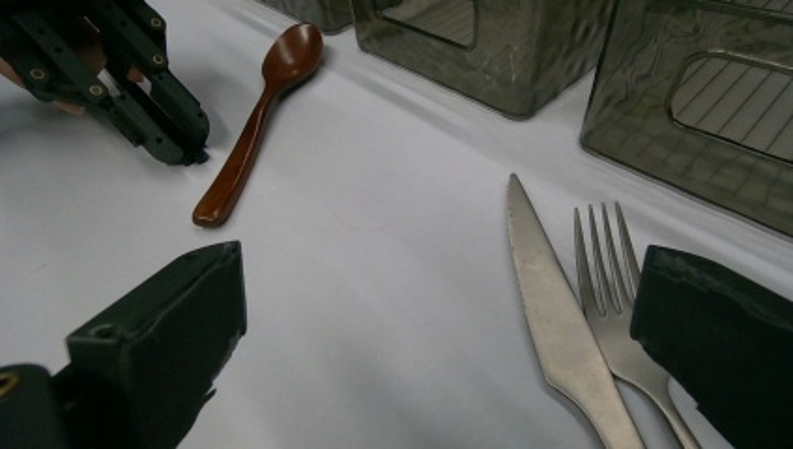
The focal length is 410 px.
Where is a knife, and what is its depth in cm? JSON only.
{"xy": [576, 371], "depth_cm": 13.3}
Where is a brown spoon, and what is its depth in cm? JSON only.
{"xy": [292, 58], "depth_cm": 27.0}
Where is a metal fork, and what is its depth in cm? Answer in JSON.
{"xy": [610, 304], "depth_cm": 14.8}
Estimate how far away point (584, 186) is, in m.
0.187
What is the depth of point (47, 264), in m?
0.197
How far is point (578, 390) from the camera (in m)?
0.129
